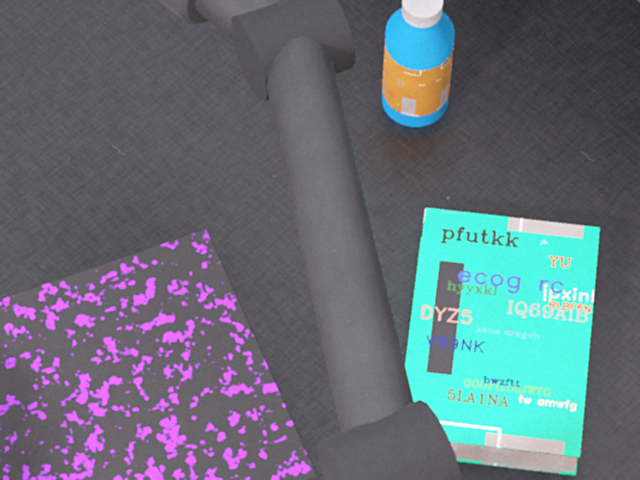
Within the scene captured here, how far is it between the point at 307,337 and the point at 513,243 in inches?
6.61

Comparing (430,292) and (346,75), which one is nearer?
(430,292)

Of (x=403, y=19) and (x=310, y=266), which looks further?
(x=403, y=19)

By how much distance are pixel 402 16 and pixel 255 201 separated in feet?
0.60

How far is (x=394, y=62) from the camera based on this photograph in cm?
205.5

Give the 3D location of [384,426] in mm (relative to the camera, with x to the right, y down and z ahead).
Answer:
(37, 107, 1572)

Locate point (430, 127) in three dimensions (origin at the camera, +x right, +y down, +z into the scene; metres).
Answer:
(0.085, -0.087, 2.117)

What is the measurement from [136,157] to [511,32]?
31.6cm

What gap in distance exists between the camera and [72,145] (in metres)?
2.10

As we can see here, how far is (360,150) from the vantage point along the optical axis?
2.10 m

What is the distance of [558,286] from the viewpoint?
2011mm

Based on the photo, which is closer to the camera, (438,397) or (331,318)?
(331,318)

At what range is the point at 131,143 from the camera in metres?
2.11

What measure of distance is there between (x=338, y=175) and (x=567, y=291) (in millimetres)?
352

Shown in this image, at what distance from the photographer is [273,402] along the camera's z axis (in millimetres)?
1993

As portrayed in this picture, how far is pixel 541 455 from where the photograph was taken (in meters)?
1.95

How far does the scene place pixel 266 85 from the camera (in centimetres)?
179.5
